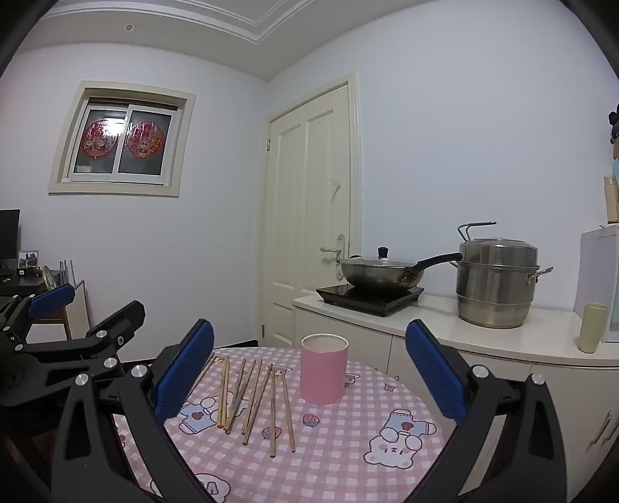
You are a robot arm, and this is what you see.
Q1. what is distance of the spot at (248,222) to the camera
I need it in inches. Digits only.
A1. 73.2

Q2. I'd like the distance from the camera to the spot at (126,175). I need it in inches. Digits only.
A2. 49.5

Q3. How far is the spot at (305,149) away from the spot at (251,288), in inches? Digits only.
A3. 45.1

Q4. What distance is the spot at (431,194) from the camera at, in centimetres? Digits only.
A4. 92.8

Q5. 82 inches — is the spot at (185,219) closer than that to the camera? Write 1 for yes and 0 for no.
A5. 1

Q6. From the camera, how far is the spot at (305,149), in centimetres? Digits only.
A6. 150.9

